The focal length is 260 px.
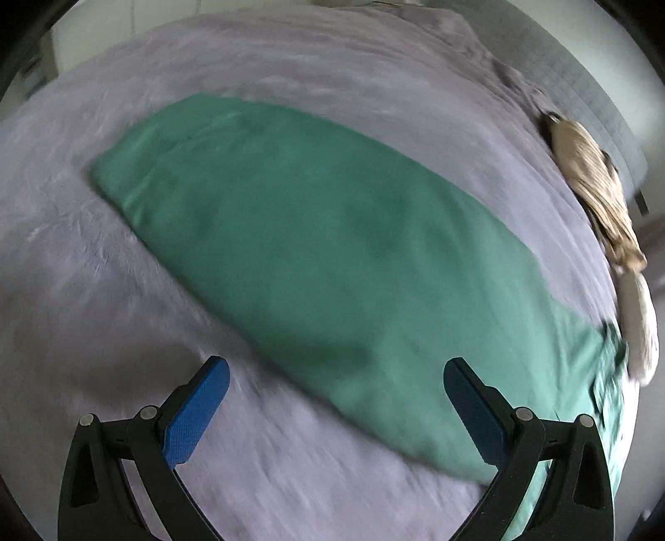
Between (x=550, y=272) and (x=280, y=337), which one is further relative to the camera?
(x=550, y=272)

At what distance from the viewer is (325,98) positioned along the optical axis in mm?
186

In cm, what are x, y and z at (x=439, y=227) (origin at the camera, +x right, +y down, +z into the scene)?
(7.5, -3.9, 16.5)

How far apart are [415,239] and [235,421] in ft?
0.480

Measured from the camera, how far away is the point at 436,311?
141 mm

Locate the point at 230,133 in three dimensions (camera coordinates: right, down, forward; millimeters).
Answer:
(-73, -106, 149)

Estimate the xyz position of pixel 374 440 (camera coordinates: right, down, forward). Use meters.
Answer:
(0.022, 0.081, 0.113)

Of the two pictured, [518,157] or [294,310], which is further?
[518,157]

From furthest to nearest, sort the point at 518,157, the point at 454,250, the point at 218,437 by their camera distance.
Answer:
the point at 518,157
the point at 454,250
the point at 218,437

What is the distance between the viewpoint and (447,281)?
152 millimetres

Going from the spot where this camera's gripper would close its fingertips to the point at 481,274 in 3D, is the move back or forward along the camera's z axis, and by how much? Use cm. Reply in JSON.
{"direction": "forward", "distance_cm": 3.4}

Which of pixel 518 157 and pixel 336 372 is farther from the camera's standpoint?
pixel 518 157

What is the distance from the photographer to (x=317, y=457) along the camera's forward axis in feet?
0.344

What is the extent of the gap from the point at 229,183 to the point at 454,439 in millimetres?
204

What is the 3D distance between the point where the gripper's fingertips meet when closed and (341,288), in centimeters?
3.2

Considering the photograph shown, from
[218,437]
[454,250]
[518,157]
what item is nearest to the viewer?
[218,437]

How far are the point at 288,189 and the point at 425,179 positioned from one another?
0.108 metres

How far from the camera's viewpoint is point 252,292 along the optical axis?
124 mm

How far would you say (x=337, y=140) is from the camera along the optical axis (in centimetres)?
17.2

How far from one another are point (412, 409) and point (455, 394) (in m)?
0.035

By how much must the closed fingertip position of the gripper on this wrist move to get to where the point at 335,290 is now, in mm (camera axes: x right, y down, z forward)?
(2, -31, 3)

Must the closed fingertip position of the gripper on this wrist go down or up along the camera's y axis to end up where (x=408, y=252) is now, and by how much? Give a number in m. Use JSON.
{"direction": "up", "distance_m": 0.053}

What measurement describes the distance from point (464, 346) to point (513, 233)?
0.142 m

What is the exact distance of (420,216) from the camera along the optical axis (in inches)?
6.41

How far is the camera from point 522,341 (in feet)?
0.528

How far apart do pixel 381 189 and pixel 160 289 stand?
0.497 ft

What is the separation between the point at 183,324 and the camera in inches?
4.54
